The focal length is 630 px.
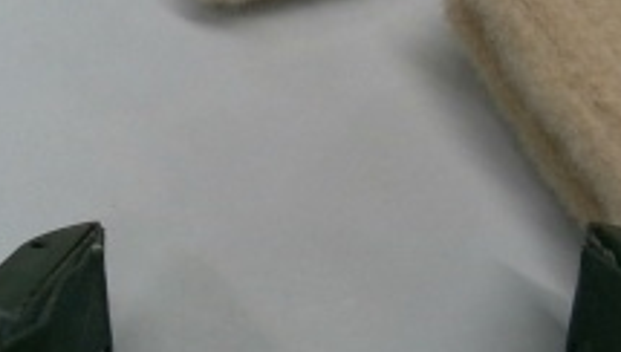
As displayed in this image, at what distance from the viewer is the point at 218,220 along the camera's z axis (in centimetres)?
12.1

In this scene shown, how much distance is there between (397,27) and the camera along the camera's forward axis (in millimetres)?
150

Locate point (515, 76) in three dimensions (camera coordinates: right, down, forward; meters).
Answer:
(0.038, -0.018, 0.119)

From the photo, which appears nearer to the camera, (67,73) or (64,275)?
(64,275)

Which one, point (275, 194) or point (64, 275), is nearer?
point (64, 275)

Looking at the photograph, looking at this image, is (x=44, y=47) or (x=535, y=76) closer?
(x=535, y=76)

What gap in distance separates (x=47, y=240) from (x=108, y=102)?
5.8 centimetres

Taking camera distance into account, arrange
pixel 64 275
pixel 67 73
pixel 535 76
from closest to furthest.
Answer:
pixel 64 275 < pixel 535 76 < pixel 67 73

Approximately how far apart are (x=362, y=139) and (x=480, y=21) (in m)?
0.032

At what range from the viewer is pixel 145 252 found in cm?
11.6

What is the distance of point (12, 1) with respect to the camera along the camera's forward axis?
5.95 inches

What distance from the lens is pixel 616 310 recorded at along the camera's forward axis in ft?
0.262

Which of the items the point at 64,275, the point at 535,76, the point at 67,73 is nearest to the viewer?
the point at 64,275

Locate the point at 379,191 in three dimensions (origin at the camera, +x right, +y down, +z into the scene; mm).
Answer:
(14, 3, 125)

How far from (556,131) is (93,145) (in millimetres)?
89

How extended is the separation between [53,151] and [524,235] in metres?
0.096

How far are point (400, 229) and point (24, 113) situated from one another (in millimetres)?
82

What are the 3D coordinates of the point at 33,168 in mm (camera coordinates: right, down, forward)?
(-56, -1, 126)

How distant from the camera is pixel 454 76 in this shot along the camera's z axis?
0.142m

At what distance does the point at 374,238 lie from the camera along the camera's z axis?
0.120 m

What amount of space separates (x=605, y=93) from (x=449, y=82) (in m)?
0.037

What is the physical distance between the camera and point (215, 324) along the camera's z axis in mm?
109

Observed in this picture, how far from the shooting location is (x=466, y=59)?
5.71 inches
